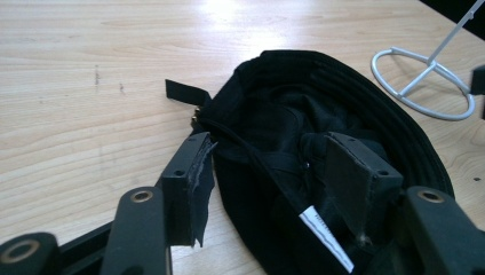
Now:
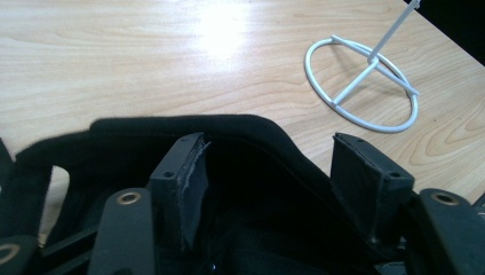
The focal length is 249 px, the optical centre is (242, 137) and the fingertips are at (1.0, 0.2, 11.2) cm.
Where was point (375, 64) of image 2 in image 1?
[434, 66]
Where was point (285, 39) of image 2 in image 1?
[353, 50]
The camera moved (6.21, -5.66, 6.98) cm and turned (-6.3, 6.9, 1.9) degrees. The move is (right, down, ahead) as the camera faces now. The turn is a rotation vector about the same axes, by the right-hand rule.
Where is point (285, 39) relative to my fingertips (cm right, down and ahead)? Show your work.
In image 1: (353, 50)
Lens distortion: small
With the camera's turn undone = (353, 50) rotated by (6.3, -6.9, -1.9) degrees = (320, 19)
Disparity in x = 320 - 285 = 35 px
Pixels from centre = 320 - 242 = 78 px
Depth = (focal length · move right - pixels from centre · move ahead) / disparity = (249 · 6.21 - 78 · 6.98) / 35 = (1546.29 - 544.44) / 35 = 1001.85 / 35 = 28.6 cm
Right of the camera = (x - centre x) · depth / focal length = (285 - 242) · 28.6 / 249 = 4.9 cm
Down from the camera = (y - centre y) · depth / focal length = (39 - 137) · 28.6 / 249 = -11.3 cm
From the fingertips = (right, down, depth) - fingertips = (4.9, -11.3, 28.6) - (1.0, 0.2, 11.2) = (3.9, -11.5, 17.4) cm
Between the fingers? no
